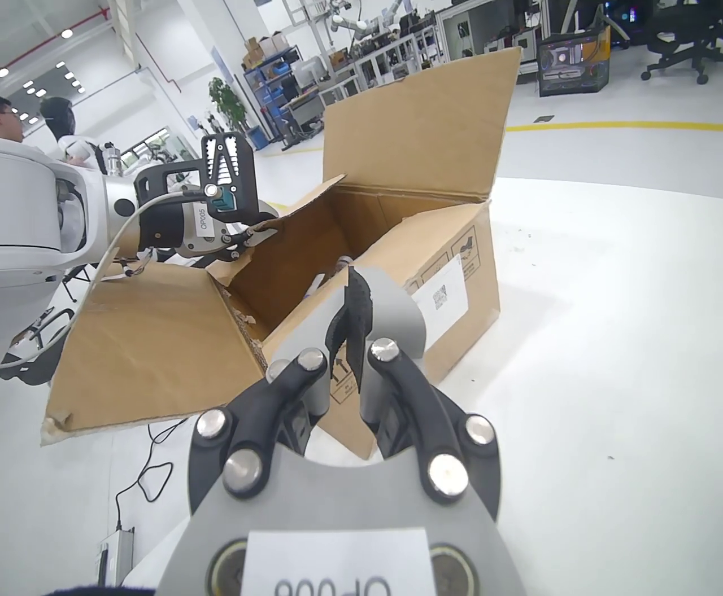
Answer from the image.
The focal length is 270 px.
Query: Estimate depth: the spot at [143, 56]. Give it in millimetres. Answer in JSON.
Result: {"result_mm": 5498}
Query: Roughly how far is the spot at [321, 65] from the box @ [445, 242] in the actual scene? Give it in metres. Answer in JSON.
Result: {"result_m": 6.147}
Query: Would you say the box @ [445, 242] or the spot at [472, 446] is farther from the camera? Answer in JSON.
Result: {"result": "box @ [445, 242]"}
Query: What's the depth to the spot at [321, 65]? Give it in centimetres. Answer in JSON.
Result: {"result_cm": 481.2}
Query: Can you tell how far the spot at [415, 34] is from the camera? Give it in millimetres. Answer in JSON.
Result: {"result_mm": 4340}
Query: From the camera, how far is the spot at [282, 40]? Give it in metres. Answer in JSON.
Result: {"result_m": 5.123}
